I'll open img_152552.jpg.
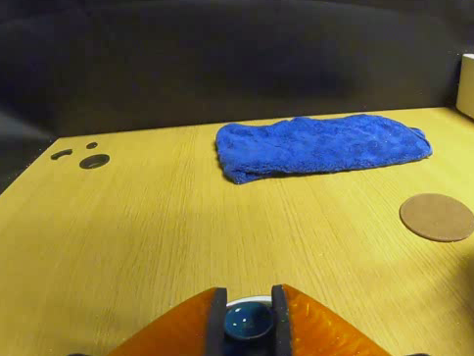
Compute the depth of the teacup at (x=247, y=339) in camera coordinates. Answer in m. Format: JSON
{"result_m": 0.111}
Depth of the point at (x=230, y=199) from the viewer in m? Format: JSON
{"result_m": 0.383}
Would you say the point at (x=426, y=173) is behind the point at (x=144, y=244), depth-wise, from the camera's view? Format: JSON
{"result": true}
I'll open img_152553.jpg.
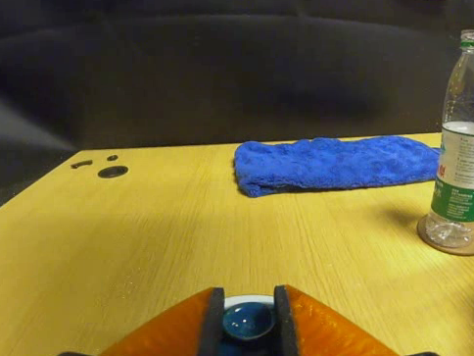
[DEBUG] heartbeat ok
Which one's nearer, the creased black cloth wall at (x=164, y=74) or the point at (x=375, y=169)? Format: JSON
{"result": "point at (x=375, y=169)"}
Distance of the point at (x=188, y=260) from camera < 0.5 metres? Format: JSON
{"result": true}
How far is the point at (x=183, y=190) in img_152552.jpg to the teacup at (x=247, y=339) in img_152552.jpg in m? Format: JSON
{"result_m": 0.310}
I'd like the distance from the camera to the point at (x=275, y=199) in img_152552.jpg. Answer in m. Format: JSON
{"result_m": 0.374}
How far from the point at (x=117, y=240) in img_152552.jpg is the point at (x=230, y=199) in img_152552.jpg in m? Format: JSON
{"result_m": 0.148}
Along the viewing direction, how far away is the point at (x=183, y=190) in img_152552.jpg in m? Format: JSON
{"result_m": 0.406}
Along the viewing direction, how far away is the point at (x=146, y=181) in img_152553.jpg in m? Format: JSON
{"result_m": 0.468}
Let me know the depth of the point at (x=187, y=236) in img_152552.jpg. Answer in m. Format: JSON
{"result_m": 0.319}
